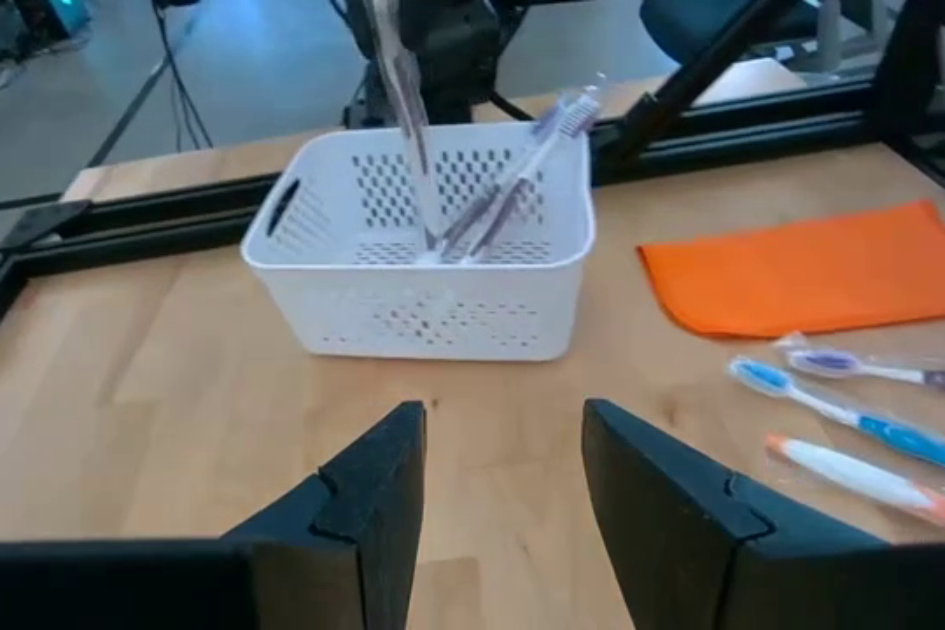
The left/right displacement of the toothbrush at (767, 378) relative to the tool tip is 163 millimetres to the right.
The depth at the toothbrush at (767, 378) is 306 millimetres.
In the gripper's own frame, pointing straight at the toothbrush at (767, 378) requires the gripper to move down.
